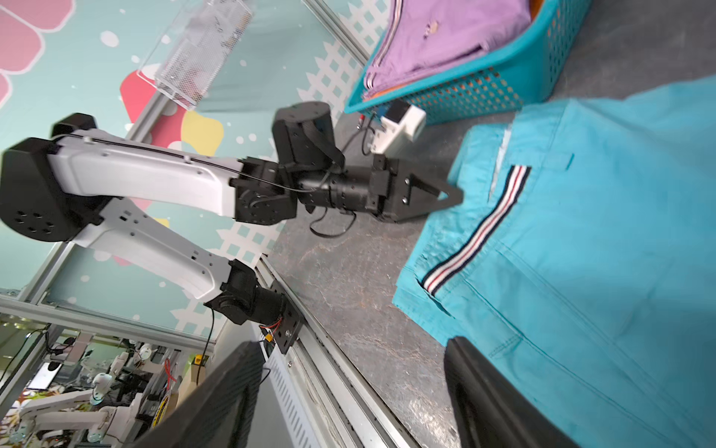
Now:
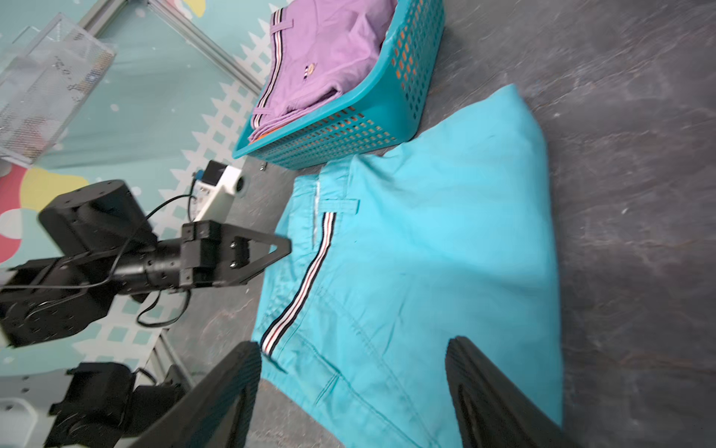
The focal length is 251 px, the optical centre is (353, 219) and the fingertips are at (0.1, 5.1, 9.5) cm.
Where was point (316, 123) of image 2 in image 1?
[448, 82]
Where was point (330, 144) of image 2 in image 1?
[449, 104]
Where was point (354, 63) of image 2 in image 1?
[500, 21]
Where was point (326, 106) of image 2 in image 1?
[468, 64]
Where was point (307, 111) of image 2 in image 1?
[441, 70]
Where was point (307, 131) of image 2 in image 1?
[432, 90]
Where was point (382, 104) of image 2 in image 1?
[524, 64]
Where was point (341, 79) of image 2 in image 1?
[489, 37]
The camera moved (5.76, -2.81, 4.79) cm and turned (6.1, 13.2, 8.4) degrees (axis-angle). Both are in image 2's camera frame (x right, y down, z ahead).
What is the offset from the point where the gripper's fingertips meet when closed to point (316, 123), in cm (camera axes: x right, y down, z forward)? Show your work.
In image 1: (448, 82)
Lens distortion: small
Without the rotation = (448, 82) rotated by (-6.1, -13.2, -8.4) degrees = (367, 113)
Shift in x = 367 − 316 = 51 px
Pixels from centre = 367 − 353 = 14 px
Depth = (focal length × move right − pixels from centre × move ahead) ÷ shift = (251 × 5.76 − 14 × 4.79) ÷ 51 = (1445.76 − 67.06) ÷ 51 = 1378.7 ÷ 51 = 27.0 cm
Right of the camera ≈ -3.9 cm
Down from the camera ≈ -9.7 cm
Offset = (right, down, depth) − fingertips = (-3.9, -9.7, 27.0) − (0.1, 5.1, 9.5) = (-4.0, -14.8, 17.5) cm
Would closing now pinch that exact spot? no
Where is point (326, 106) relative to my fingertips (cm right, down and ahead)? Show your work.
In image 1: (468, 64)
Lens distortion: small
Without the rotation = (468, 64) rotated by (-6.1, -13.2, -8.4) degrees = (381, 98)
Shift in x = 381 − 326 = 55 px
Pixels from centre = 381 − 353 = 28 px
Depth = (focal length × move right − pixels from centre × move ahead) ÷ shift = (251 × 5.76 − 28 × 4.79) ÷ 55 = (1445.76 − 134.12) ÷ 55 = 1311.64 ÷ 55 = 23.8 cm
Right of the camera ≈ -2.6 cm
Down from the camera ≈ -10.0 cm
Offset = (right, down, depth) − fingertips = (-2.6, -10.0, 23.8) − (0.1, 5.1, 9.5) = (-2.7, -15.1, 14.3) cm
Would closing now pinch that exact spot? no
